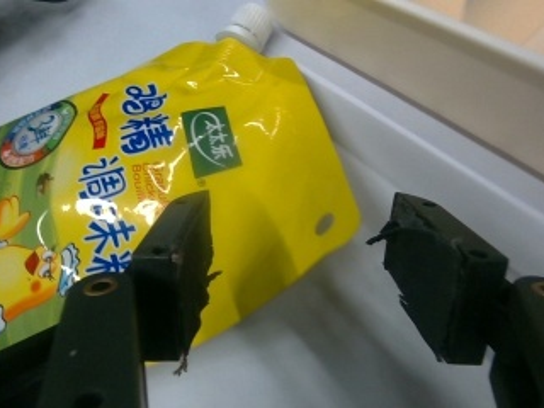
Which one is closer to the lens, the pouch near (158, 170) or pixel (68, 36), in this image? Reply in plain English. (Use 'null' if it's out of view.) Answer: The nearer to the camera, of the pouch near (158, 170) and pixel (68, 36), is the pouch near (158, 170).
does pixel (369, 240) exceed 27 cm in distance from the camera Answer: No
